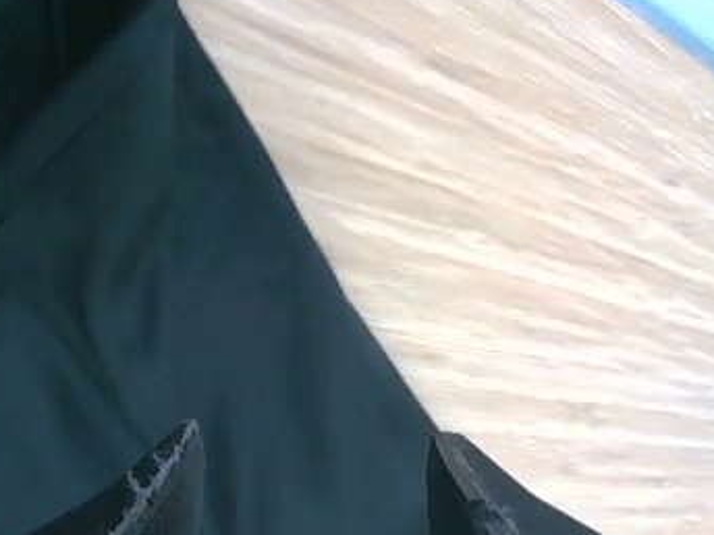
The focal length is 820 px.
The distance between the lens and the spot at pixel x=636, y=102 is 338 millimetres.
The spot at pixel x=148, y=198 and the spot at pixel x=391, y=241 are 87 millimetres apart.
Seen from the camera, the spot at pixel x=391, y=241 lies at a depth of 271 millimetres.
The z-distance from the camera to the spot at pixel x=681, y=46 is 350 millimetres.
